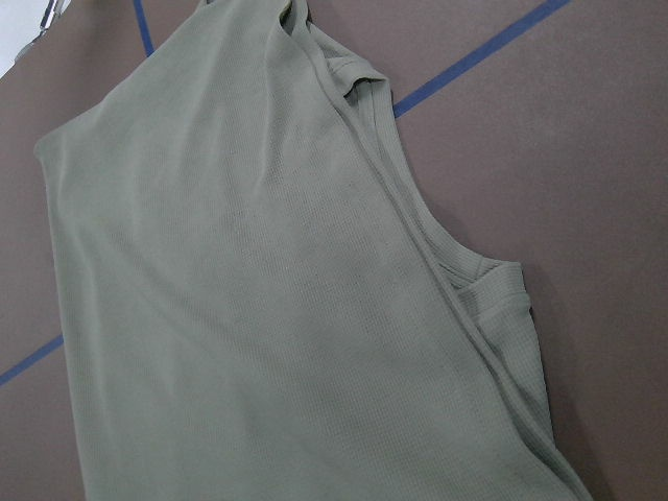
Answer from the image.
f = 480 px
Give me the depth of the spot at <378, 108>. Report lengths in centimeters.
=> 33.3
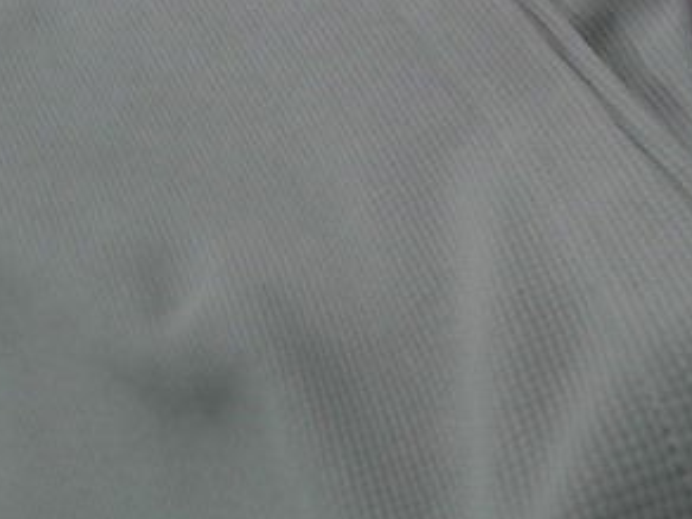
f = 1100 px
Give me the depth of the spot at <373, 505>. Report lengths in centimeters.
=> 24.3
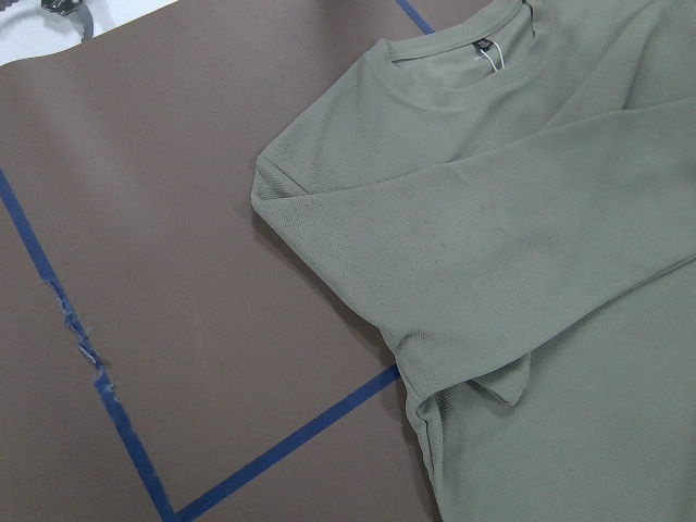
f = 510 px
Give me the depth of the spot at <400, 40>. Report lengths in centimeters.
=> 48.3
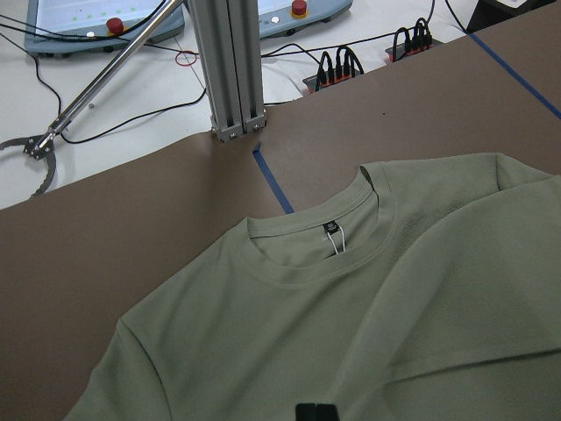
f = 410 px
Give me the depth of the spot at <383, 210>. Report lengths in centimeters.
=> 47.7
